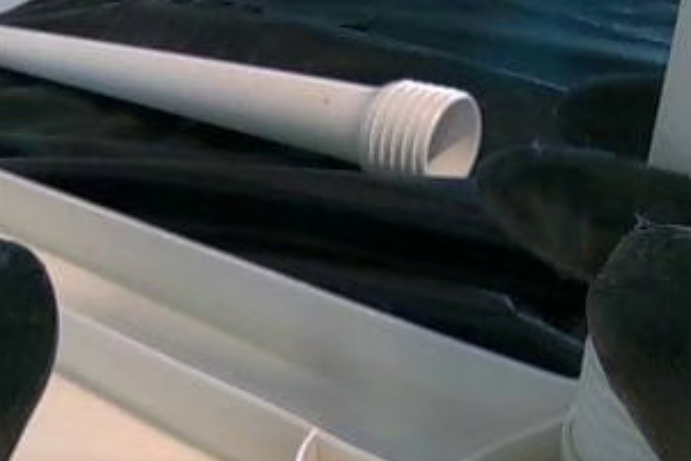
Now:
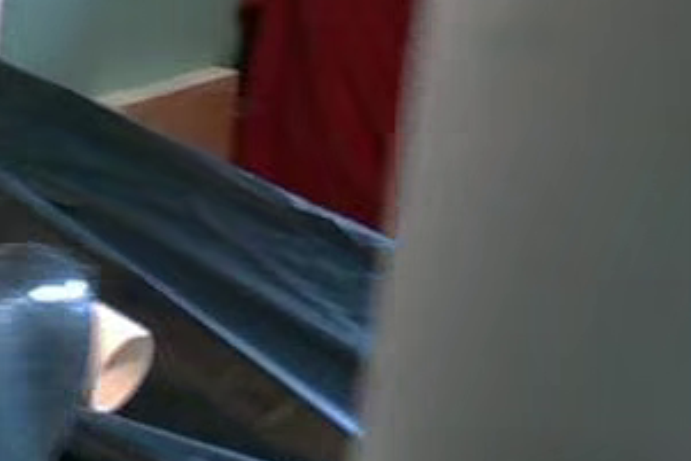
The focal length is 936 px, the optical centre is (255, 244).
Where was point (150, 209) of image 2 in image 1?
[445, 5]
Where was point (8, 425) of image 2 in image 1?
on the gripper
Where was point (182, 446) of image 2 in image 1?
hidden
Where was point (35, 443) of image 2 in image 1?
on the gripper
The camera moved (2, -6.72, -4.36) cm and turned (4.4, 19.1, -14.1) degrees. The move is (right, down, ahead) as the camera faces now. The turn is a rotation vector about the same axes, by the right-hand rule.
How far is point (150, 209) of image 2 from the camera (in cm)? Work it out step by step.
Same point in image 1: (445, 5)
Lens distortion: small
Without the rotation = (445, 5) rotated by (-4.4, -19.1, 14.1) degrees = (174, 98)
Shift in y = 98 - 209 = -111 px
Pixels from centre = 98 - 244 = -146 px
Depth = (focal length · move down - pixels from centre · move ahead) / shift = (936 · (-6.72) - (-146) · (-4.36)) / (-111) = (-6289.92 - 636.56) / (-111) = -6926.48 / (-111) = 62.4 cm
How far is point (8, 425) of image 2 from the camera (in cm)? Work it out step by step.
Same point in image 1: it moves with the camera, so can't triangulate
Depth ≈ 7.5 cm
